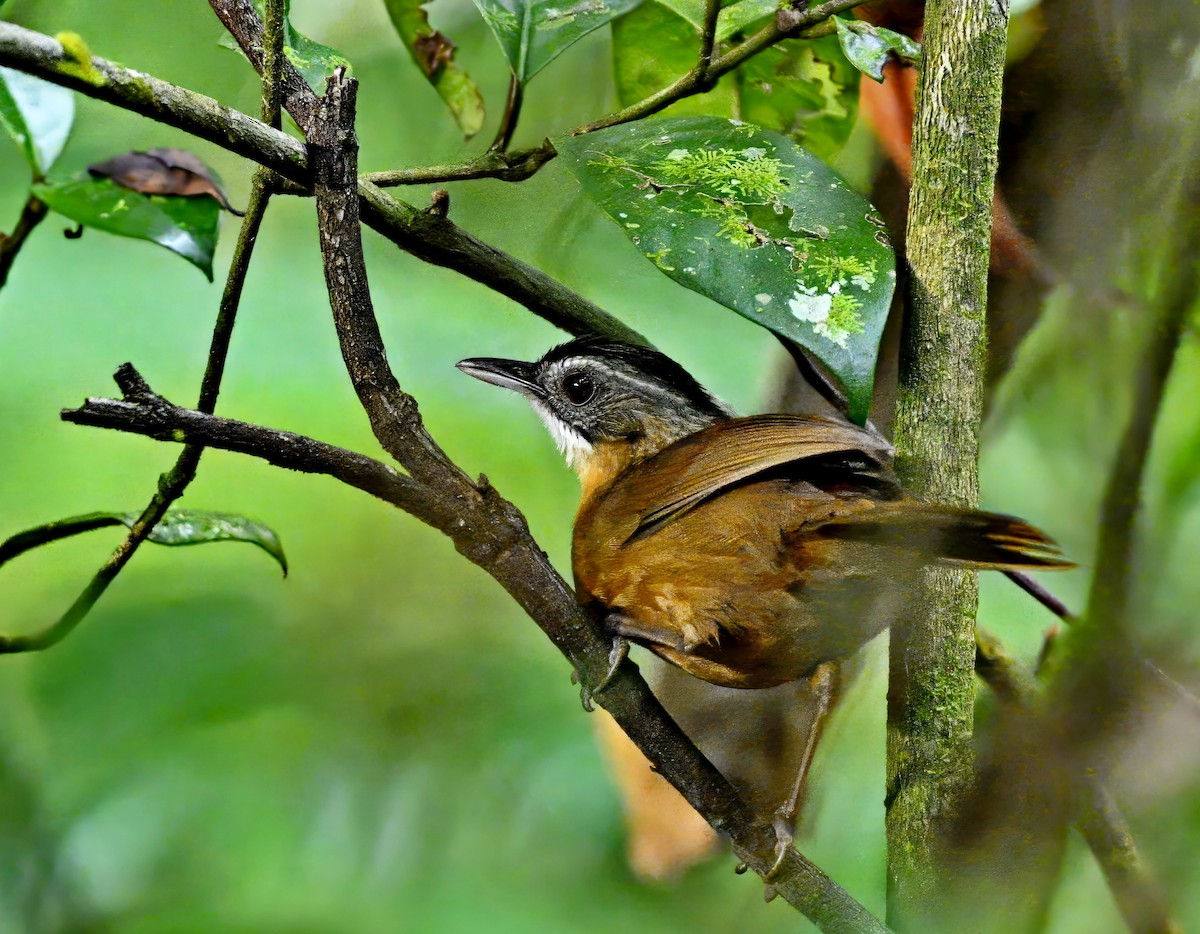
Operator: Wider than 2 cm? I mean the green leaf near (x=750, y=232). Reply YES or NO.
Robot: YES
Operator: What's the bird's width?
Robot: 6.1 cm
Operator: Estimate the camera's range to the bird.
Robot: 36.1 cm
